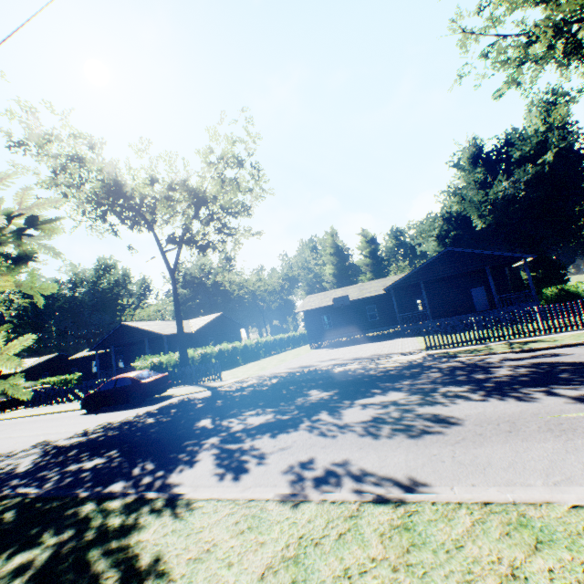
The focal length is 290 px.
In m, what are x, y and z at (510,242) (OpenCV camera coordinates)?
(28.18, -6.41, 37.66)

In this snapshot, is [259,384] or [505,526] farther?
[259,384]

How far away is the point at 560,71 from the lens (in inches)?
658

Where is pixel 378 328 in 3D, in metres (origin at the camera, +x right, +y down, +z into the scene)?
(9.10, 3.80, 30.81)

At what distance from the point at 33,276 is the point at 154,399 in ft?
47.4

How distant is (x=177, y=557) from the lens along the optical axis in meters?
2.95

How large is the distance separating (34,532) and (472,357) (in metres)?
12.4

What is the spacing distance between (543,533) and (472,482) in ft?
3.57

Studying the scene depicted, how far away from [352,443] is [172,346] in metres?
34.5

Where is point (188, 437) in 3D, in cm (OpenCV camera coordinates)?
(-266, 373, 749)

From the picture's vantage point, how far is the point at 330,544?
274 cm

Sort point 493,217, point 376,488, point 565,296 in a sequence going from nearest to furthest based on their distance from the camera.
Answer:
point 376,488 → point 565,296 → point 493,217

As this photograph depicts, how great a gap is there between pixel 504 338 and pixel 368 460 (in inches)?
485

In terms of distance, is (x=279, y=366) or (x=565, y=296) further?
(x=565, y=296)

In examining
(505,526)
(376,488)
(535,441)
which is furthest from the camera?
(535,441)

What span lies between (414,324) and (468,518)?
78.3 feet

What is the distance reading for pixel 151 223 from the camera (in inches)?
1061

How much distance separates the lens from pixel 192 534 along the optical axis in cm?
329

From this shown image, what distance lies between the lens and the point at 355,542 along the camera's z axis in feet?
8.87

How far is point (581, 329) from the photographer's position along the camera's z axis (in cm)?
1195

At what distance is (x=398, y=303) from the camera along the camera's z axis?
99.3 feet

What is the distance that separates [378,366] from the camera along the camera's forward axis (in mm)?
12750

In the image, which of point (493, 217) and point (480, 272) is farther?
point (493, 217)
